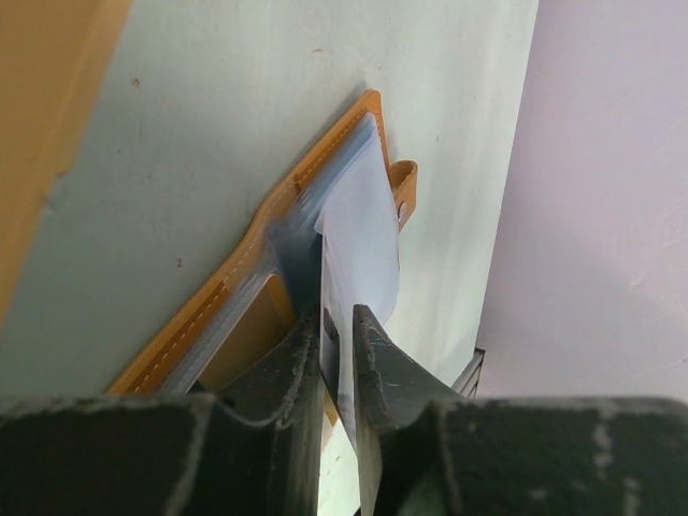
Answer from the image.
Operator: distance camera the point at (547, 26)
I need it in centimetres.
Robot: Approximately 56.3 cm.
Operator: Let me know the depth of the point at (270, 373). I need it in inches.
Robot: Approximately 3.5 in.
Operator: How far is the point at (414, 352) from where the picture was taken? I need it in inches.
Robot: Approximately 12.5 in.
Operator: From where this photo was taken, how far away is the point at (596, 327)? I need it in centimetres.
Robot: Approximately 57.6 cm.
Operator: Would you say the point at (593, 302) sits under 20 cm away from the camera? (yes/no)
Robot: No.
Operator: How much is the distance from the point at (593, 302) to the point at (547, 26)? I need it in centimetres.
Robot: Approximately 34.6 cm.
